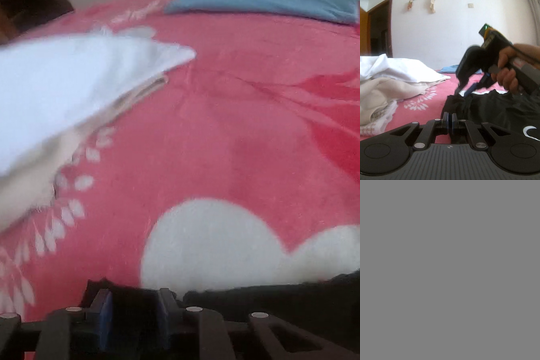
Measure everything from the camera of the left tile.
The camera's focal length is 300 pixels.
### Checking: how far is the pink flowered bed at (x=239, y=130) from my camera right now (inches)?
9.4 in

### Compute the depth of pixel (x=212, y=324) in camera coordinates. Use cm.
7.9 cm

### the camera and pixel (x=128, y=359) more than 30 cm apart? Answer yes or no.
No

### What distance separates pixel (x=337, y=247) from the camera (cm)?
16.0 cm

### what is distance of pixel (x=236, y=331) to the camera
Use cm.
7.9 cm

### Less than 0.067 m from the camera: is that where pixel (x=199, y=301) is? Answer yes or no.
No

